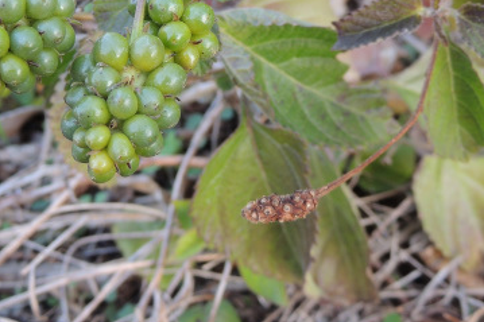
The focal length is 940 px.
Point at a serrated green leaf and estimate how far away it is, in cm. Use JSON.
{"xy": [299, 78], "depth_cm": 21.9}
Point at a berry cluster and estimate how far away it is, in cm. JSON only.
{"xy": [139, 77], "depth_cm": 16.1}
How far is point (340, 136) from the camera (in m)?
0.215
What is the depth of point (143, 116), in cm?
15.8
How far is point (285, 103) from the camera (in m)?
0.218
